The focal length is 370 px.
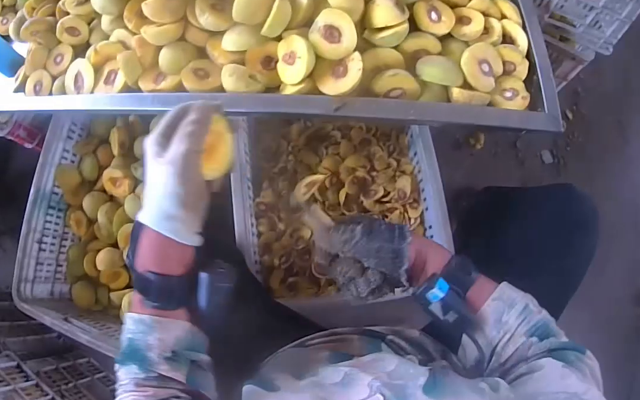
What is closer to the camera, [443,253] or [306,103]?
[443,253]

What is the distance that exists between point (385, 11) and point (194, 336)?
447 millimetres

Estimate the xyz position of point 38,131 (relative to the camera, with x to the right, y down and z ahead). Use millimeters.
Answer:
(-719, -158, 723)

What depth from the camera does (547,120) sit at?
0.422 metres

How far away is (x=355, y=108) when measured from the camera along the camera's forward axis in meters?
0.430

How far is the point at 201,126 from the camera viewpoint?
307mm

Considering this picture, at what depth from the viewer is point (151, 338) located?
30.4 cm

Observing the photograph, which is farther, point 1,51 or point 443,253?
point 1,51

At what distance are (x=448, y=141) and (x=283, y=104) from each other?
21.52 inches

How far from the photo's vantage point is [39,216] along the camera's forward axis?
0.625 meters

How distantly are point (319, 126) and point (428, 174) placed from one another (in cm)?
25.4

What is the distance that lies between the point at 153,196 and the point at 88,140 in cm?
61.1

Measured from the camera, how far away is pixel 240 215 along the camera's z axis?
59.5 cm

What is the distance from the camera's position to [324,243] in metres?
0.374

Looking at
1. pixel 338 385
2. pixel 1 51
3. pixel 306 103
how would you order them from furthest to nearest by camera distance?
pixel 1 51 > pixel 306 103 > pixel 338 385

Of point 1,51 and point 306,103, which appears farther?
point 1,51

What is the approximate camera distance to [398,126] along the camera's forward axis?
72.9cm

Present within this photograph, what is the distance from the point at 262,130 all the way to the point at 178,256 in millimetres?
470

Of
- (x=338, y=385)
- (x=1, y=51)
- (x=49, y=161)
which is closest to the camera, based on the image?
(x=338, y=385)

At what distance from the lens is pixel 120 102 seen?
456mm

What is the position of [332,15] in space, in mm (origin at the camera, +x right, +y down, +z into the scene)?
(22, -225, 410)

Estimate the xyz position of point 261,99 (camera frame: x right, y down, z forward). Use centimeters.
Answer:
(-7.2, -12.5, 43.7)

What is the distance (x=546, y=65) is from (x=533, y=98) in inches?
2.18
